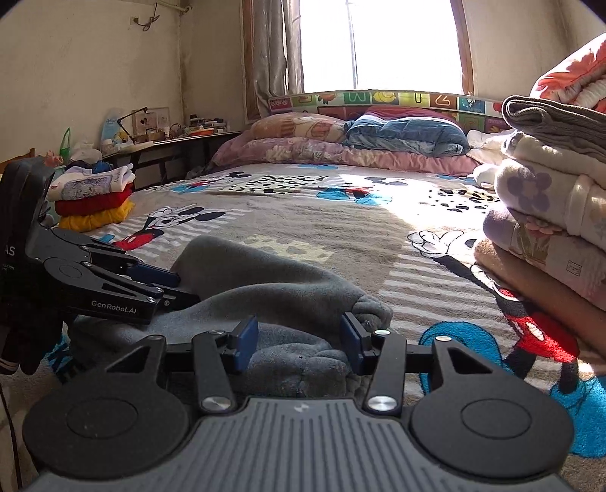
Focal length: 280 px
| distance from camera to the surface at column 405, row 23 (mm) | 1115 |
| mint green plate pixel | no mint green plate visible |
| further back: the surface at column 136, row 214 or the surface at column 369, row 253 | surface at column 136, row 214 |
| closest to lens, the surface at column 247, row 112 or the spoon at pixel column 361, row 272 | no spoon visible |
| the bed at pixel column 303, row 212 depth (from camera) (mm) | 514 |
